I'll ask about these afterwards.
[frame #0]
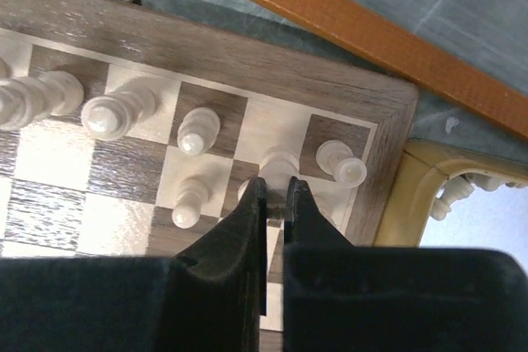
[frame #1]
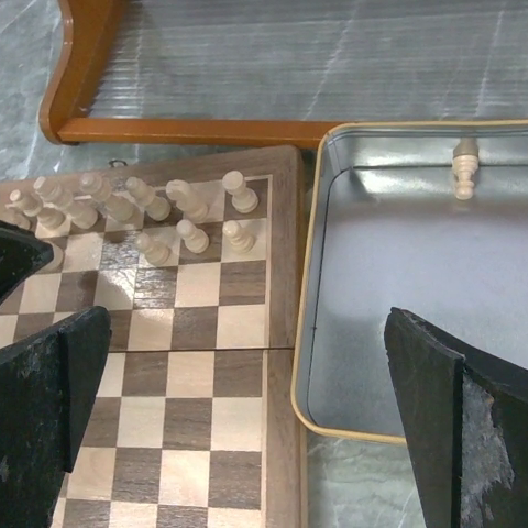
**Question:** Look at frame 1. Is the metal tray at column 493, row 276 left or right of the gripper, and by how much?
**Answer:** 15 cm right

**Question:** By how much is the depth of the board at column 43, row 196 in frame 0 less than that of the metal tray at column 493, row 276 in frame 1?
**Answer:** 12 cm

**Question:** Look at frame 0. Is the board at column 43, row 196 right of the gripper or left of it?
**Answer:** left

